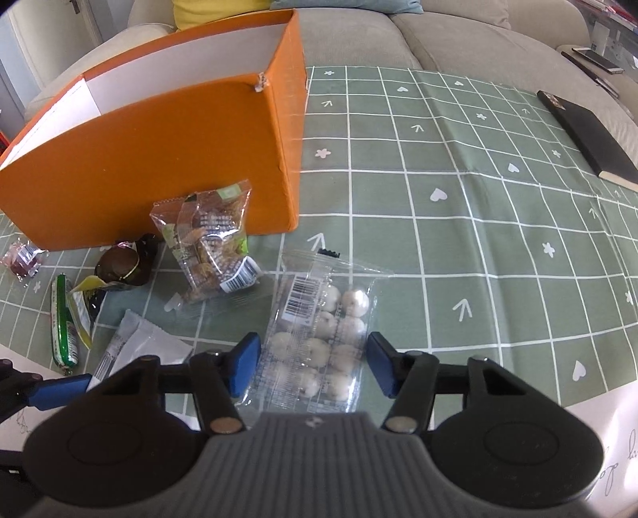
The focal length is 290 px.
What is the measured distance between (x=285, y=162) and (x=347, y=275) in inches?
3.12

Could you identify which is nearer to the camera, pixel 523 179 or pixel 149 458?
pixel 149 458

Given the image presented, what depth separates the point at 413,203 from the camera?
0.714 feet

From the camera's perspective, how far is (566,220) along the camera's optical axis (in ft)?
0.659

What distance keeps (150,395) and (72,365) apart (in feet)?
0.565

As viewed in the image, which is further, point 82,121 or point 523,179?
point 82,121

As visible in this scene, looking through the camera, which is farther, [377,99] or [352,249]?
[377,99]

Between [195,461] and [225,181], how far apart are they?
0.152 m

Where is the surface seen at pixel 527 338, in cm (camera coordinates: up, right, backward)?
(-4.6, 14.0, -15.6)

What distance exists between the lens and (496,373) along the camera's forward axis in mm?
72

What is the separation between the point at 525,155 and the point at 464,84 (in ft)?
0.566

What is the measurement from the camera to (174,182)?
163 millimetres

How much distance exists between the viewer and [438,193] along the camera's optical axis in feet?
0.728

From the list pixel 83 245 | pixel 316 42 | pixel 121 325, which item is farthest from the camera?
pixel 316 42

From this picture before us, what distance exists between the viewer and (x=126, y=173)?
0.152 meters

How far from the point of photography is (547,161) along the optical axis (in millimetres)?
243

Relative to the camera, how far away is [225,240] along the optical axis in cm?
16.6

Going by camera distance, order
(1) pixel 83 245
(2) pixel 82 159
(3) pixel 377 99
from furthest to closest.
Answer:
1. (3) pixel 377 99
2. (1) pixel 83 245
3. (2) pixel 82 159

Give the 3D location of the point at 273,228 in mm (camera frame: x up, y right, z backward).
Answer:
(28, -28, -204)

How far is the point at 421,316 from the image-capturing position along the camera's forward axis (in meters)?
0.172

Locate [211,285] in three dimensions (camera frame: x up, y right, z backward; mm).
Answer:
(-10, -59, -165)

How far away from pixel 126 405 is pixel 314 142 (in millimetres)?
263

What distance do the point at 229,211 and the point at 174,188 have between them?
0.042 metres
